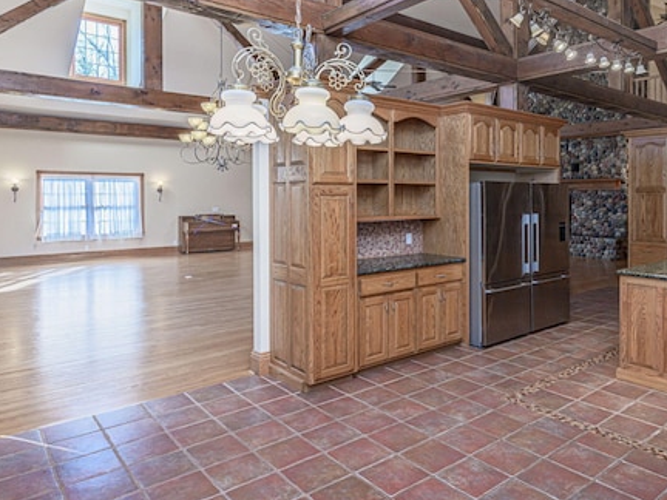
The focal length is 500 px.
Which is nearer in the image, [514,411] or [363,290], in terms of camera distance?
[514,411]

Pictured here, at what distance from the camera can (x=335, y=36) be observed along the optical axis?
3.90 metres

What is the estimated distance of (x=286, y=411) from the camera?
11.5 ft

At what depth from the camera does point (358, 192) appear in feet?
16.3

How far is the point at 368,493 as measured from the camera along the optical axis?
2.48 meters

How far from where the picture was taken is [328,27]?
12.4 ft

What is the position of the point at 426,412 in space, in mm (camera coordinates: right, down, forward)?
(644, 1108, 3382)

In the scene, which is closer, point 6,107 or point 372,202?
point 372,202

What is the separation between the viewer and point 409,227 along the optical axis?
5.21 meters

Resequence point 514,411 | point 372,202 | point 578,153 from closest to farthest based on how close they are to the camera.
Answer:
point 514,411 → point 372,202 → point 578,153

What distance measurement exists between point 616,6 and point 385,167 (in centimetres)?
403

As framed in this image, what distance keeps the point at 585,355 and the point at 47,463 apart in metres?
4.25

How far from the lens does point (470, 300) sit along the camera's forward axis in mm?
4847

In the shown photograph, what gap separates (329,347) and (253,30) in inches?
91.7

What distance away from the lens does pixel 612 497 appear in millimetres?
2355

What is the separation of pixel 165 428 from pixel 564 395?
2797 mm

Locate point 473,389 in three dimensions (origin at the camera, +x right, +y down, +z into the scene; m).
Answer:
(1.07, 1.06, 3.76)

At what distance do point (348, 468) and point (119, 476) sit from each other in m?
1.21

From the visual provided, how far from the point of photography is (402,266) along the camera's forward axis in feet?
14.3

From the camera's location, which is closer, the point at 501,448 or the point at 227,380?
the point at 501,448

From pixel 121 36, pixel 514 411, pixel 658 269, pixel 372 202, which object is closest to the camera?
pixel 514 411

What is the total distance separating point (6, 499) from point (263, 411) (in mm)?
1476

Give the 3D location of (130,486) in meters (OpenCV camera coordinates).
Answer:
(-1.02, 1.20, 2.62)
